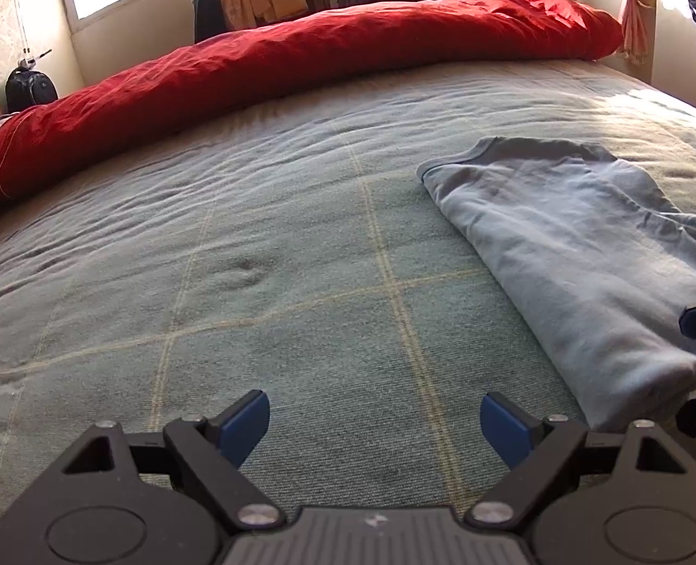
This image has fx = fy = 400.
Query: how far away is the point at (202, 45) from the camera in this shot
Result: Close to 0.86 metres.
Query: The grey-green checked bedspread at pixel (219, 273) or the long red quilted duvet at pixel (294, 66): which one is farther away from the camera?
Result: The long red quilted duvet is more distant.
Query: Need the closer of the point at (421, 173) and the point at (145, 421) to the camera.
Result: The point at (145, 421), it seems.
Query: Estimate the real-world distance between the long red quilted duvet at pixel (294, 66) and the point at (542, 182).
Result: Close to 0.59 metres.
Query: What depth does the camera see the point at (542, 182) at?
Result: Maybe 0.31 metres.
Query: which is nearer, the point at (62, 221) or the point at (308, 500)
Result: The point at (308, 500) is closer.
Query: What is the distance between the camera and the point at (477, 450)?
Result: The depth is 0.17 metres.
